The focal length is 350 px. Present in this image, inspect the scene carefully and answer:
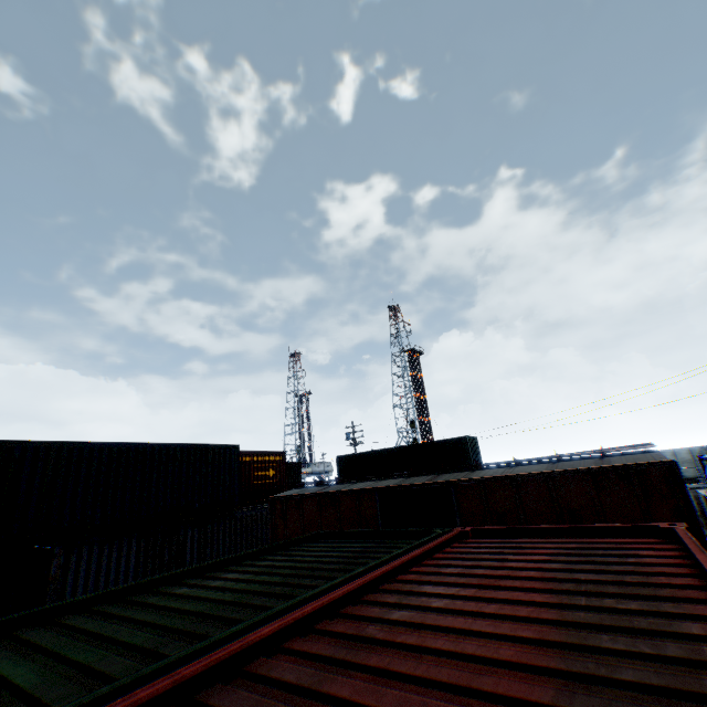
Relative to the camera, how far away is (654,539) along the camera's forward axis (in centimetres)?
378

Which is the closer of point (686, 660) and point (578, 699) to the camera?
point (578, 699)

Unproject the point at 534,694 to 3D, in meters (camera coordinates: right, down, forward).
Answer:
(0.77, 1.45, 1.50)

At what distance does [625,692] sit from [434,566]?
8.03 feet

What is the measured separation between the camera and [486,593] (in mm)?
2732

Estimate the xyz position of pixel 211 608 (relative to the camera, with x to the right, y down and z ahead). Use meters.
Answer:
(-1.25, 2.24, 3.11)

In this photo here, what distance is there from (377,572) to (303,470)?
2947 inches

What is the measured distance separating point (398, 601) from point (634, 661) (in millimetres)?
1544

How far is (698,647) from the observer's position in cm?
171

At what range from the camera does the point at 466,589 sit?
9.45ft

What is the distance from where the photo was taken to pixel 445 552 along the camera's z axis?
4297mm

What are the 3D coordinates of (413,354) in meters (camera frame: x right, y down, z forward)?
(11.62, 0.11, 68.25)

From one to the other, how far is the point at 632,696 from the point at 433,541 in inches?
120

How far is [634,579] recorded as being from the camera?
8.84 feet

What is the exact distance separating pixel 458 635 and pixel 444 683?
553mm

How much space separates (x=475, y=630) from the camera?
215cm

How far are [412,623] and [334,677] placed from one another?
0.77 metres

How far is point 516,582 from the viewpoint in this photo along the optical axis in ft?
9.54

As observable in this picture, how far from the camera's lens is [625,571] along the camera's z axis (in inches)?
115

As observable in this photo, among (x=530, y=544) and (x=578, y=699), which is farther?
(x=530, y=544)

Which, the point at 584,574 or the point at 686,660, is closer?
the point at 686,660

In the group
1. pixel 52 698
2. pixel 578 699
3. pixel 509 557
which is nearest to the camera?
pixel 578 699

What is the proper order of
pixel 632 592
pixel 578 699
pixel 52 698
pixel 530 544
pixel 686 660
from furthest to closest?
pixel 530 544 → pixel 632 592 → pixel 52 698 → pixel 686 660 → pixel 578 699
